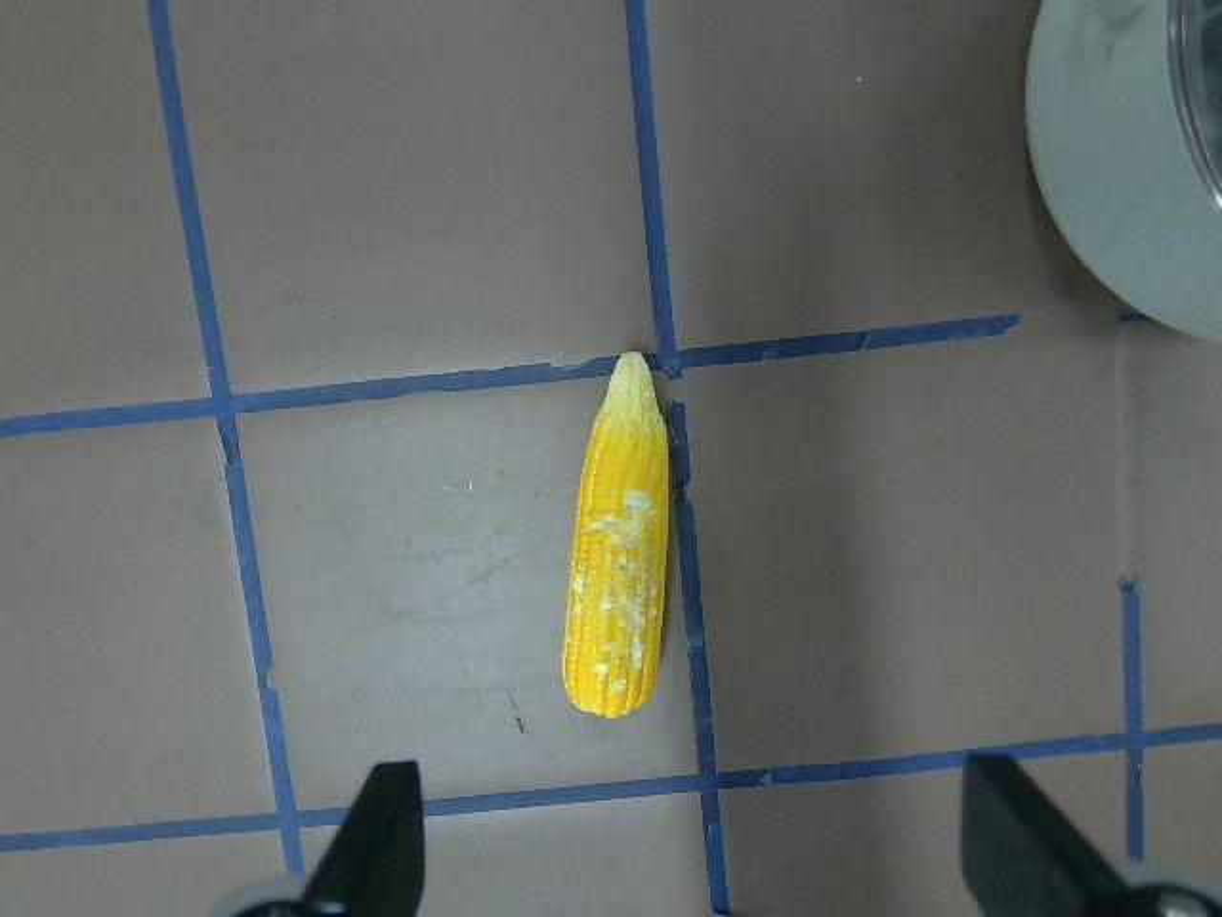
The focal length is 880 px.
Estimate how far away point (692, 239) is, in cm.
46.5
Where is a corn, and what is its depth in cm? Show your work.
Position in the image: (617, 574)
Endpoints: (606, 715), (634, 353)
Size in pixels = √((634 − 606)² + (715 − 353)²) = 363 px
Actual size ≈ 18.6 cm
Distance = focal length × actual size / size in pixels = 880 × 18.6 / 363 = 45.1 cm
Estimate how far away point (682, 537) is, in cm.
48.9
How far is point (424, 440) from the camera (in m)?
0.481
